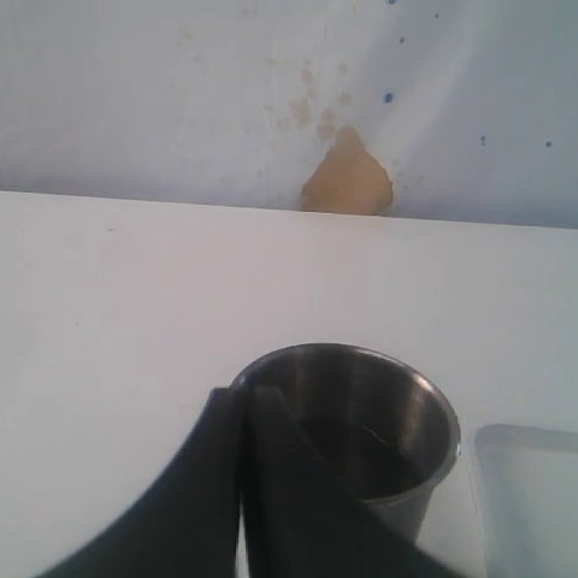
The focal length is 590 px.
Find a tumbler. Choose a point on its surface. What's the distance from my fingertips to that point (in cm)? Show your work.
Where the fingertips would meet: pixel (242, 420), depth ≈ 12.0 cm
Tumbler: pixel (381, 422), depth ≈ 26.5 cm
Ahead = object depth - fingertip depth = 26.5 - 12.0 = 14.5 cm
Right of the fingertips ≈ 6.4 cm
Down from the fingertips ≈ 3.9 cm
Distance = √(ahead² + right² + down²) = √(14.5² + 6.4² + 3.9²) = 16.3 cm
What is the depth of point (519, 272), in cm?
60.3
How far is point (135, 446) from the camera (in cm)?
37.2
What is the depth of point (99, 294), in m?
0.543
